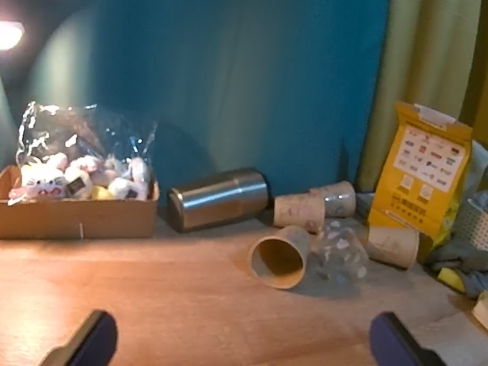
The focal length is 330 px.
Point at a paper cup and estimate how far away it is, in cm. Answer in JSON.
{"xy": [276, 258], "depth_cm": 44.9}
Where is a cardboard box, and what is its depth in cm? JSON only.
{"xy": [78, 220], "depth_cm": 41.5}
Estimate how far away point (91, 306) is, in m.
0.330
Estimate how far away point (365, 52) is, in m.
0.529
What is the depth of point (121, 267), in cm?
39.9
